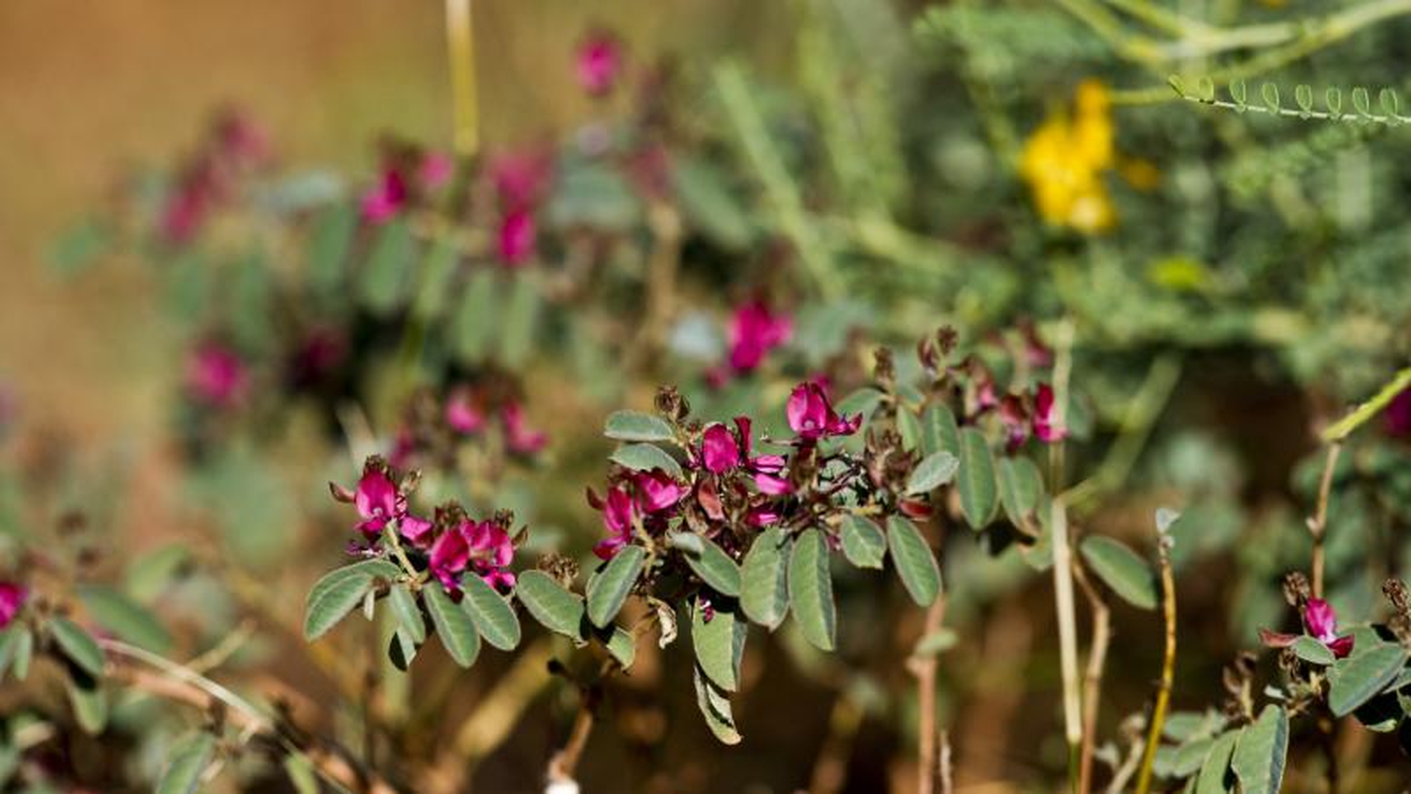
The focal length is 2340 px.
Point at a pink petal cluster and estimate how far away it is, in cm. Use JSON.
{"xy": [635, 507], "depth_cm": 25.5}
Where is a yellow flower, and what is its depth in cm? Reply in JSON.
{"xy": [1073, 163], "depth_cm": 36.8}
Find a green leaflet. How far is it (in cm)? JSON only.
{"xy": [812, 590], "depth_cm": 25.4}
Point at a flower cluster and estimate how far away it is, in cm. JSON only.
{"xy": [424, 535], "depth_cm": 25.8}
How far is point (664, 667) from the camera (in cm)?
38.0
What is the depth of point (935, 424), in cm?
27.8
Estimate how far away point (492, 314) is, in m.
0.39
